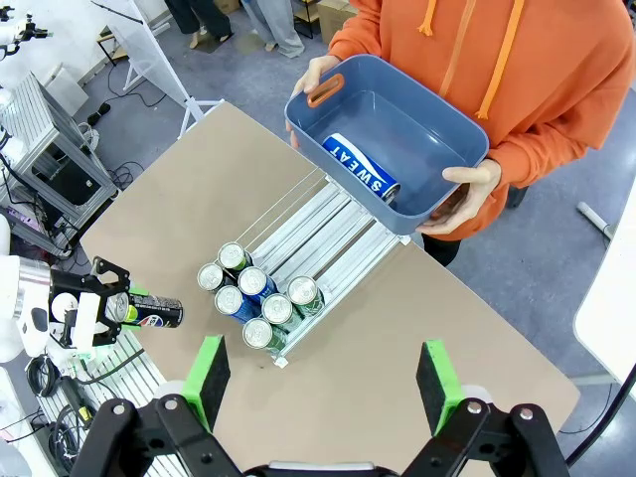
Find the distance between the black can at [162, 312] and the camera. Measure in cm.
54.5 centimeters
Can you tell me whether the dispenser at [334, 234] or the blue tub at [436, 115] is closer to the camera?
The blue tub
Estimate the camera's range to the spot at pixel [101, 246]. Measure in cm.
85.2 centimeters
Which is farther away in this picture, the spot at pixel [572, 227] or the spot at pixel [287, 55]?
The spot at pixel [287, 55]
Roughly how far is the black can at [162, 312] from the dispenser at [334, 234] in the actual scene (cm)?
39.4 centimeters
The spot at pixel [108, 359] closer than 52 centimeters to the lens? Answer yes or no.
No
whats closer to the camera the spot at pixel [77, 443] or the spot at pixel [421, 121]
The spot at pixel [421, 121]
